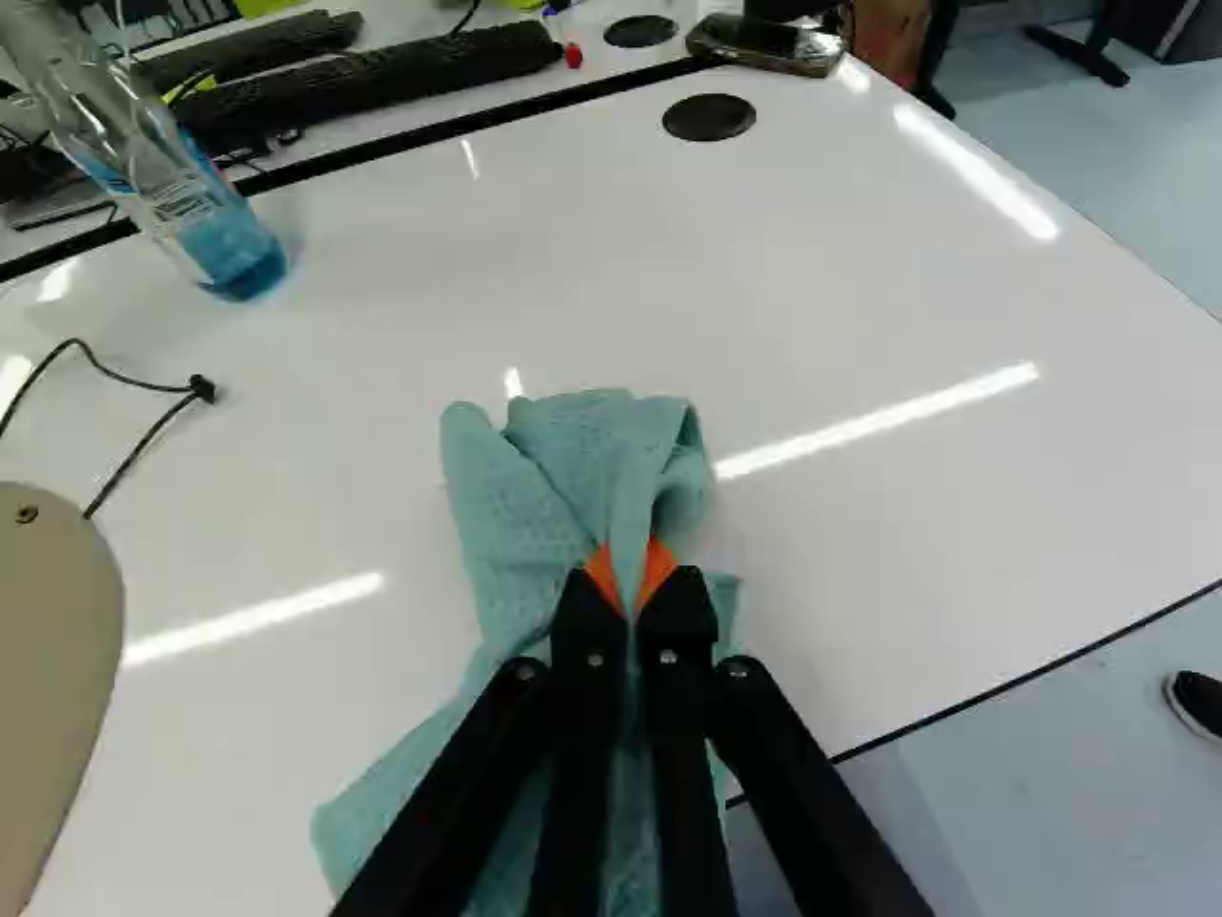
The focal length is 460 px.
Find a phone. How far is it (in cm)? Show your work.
Location: (757, 42)
Opposite edges: (692, 31), (838, 57)
Size in the image = √((838 − 692)² + (57 − 31)²) = 148 px
Physical size ≈ 16.3 cm
Distance = focal length × physical size / size in the image = 460 × 16.3 / 148 = 50.7 cm
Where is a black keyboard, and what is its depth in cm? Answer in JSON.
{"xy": [226, 115], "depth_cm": 46.4}
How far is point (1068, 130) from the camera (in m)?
1.730
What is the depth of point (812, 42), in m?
0.479
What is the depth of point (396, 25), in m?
0.628
